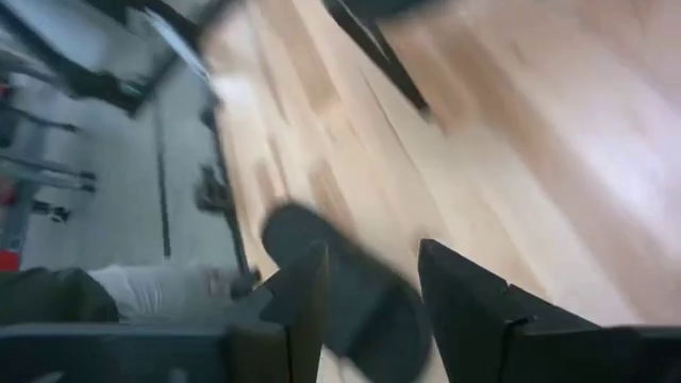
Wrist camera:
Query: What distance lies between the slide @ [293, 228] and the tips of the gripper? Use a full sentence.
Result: The slide @ [293, 228] is located 0.320m from the end effector's fingertips.
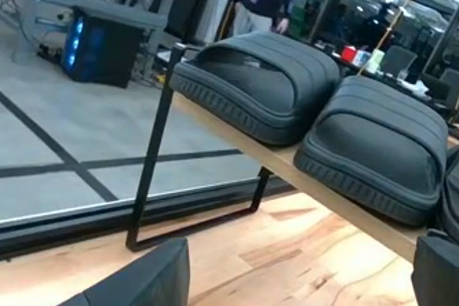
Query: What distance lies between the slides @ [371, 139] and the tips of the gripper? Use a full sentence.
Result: The slides @ [371, 139] is located 0.174m from the end effector's fingertips.
